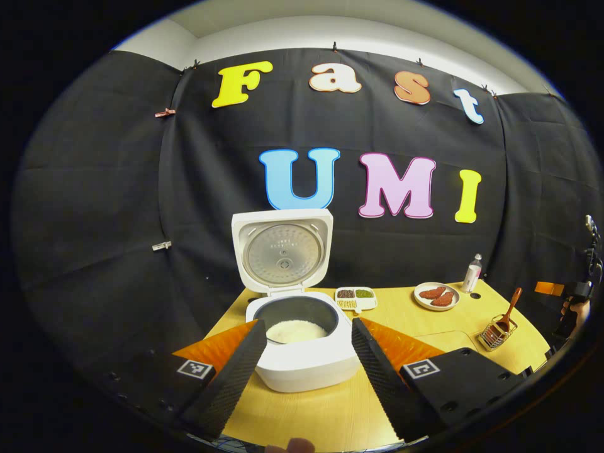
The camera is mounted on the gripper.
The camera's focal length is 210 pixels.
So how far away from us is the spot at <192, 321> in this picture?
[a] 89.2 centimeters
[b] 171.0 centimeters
[a] 89.2 centimeters
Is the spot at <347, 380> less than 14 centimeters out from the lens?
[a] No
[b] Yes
[a] No
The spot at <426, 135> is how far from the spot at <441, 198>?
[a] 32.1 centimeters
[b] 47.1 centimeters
[a] 32.1 centimeters
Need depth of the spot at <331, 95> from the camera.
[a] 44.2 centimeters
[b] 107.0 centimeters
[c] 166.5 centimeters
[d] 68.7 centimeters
[d] 68.7 centimeters
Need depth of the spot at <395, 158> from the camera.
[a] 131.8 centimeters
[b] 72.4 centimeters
[b] 72.4 centimeters
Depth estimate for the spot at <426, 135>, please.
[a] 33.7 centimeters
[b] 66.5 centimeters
[b] 66.5 centimeters
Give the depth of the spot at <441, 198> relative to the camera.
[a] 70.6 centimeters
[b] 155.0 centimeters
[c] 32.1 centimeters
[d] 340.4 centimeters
[a] 70.6 centimeters
